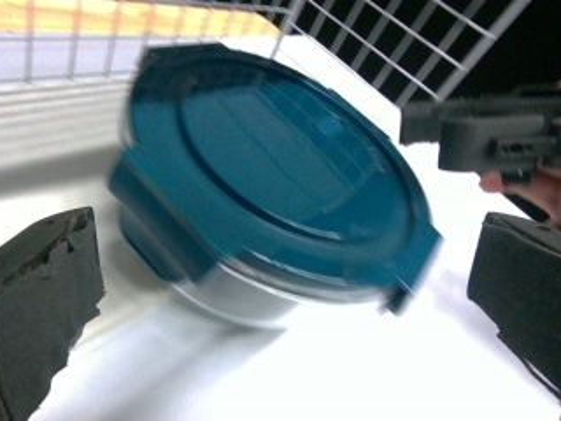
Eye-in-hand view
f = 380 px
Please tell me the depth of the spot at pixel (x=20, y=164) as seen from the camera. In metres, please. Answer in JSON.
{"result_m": 0.175}
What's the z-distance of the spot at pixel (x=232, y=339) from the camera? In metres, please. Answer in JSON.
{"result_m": 0.187}
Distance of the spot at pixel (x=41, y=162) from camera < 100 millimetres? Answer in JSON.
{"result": false}
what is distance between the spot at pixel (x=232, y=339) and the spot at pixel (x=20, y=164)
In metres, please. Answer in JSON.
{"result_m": 0.135}
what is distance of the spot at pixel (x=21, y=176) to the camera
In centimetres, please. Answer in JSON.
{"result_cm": 17.2}
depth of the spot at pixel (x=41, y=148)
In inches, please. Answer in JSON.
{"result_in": 7.4}
